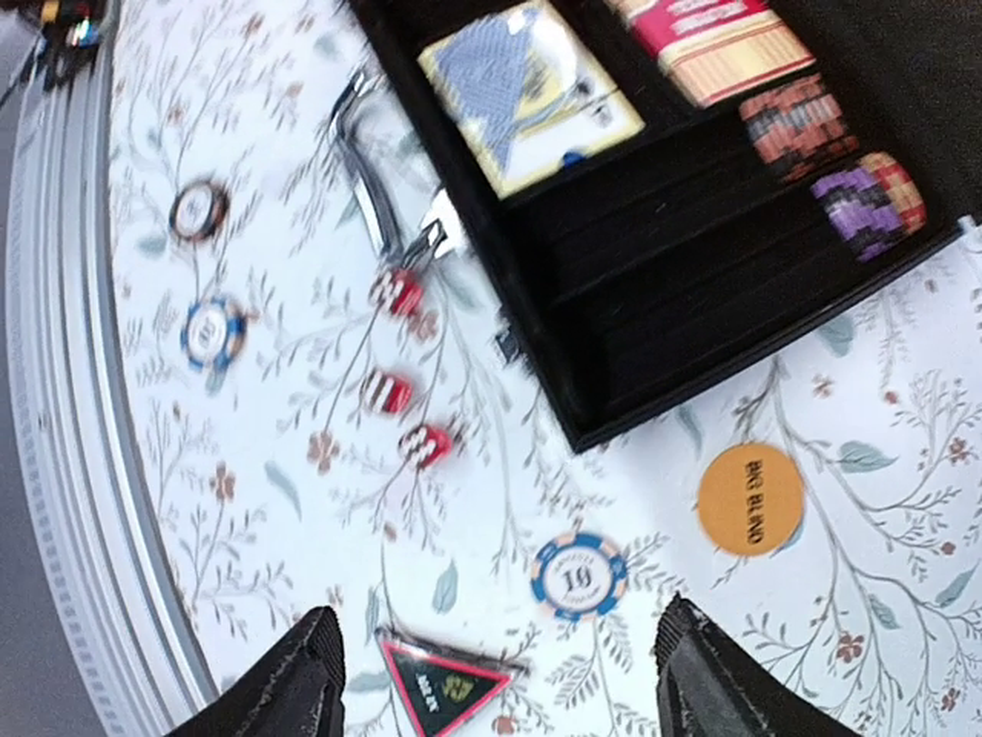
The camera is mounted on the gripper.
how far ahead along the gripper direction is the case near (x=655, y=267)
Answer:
approx. 13.0 cm
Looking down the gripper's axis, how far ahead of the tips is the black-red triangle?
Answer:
approx. 5.8 cm
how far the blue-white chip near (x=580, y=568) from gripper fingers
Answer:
approx. 11.9 cm
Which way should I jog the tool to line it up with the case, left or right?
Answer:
right
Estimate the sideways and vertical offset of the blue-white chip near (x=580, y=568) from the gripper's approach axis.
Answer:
right by 3.5 cm, down by 7.5 cm
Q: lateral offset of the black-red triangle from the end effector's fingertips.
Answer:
left by 2.2 cm
